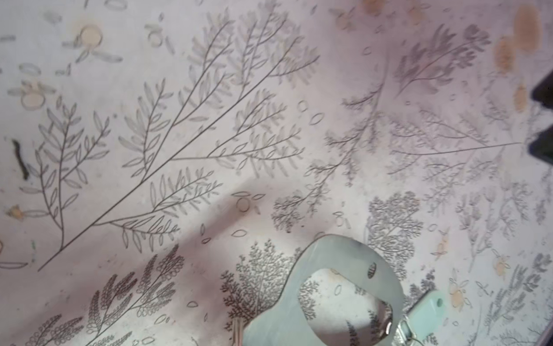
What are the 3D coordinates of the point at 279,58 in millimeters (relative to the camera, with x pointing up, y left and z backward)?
(57, 0, -168)

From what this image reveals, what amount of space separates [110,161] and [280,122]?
8.8 centimetres

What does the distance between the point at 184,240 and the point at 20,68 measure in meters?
0.093

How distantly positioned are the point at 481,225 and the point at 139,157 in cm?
26.4

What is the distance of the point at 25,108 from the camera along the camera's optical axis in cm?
10.7

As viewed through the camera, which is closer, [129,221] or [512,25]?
[129,221]

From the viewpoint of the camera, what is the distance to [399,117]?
0.214 meters

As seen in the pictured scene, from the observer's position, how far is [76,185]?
0.115 meters

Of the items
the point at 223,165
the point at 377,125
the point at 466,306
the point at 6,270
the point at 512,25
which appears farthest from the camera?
the point at 512,25

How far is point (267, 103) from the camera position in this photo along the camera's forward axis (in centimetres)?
16.3

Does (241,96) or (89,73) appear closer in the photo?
(89,73)

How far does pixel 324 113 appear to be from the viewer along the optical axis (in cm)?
18.2

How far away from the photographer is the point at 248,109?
15.7 centimetres

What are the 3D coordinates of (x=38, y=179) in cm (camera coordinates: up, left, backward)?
(-0.2, 9.6, -10.8)

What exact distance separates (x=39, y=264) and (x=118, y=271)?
30 millimetres

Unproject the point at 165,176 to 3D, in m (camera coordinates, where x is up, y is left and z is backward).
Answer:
(-0.002, 0.052, -0.134)

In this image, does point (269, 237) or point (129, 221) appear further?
point (269, 237)

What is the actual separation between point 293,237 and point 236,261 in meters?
0.036

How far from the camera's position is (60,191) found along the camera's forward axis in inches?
4.40

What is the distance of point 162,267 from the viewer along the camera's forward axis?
0.430ft

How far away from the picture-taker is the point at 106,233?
12.0 centimetres

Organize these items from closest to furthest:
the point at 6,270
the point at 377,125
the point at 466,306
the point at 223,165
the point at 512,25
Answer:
1. the point at 6,270
2. the point at 223,165
3. the point at 377,125
4. the point at 466,306
5. the point at 512,25

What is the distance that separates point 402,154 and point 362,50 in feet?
0.225
